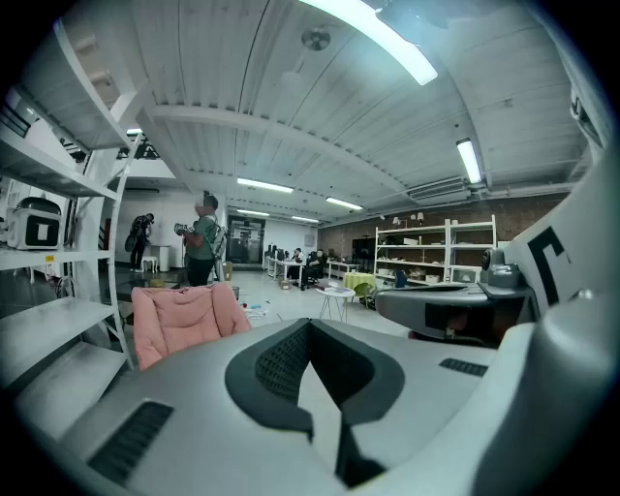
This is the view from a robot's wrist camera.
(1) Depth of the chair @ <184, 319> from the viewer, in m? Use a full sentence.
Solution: Along the camera's viewing axis, the chair @ <184, 319> is 0.7 meters out.
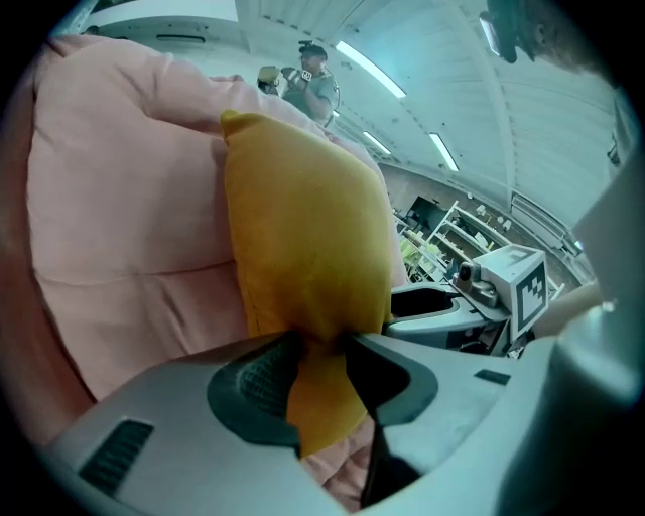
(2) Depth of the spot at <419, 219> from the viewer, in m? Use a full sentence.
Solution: Along the camera's viewing axis, the spot at <419, 219> is 3.7 meters out.
